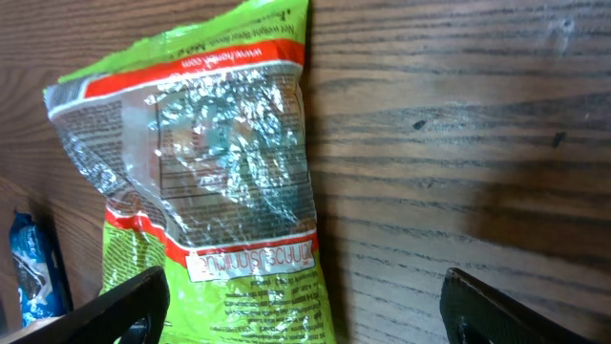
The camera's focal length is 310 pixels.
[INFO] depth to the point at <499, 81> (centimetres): 9.5
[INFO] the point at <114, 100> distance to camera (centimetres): 12.5
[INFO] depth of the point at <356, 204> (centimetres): 12.9
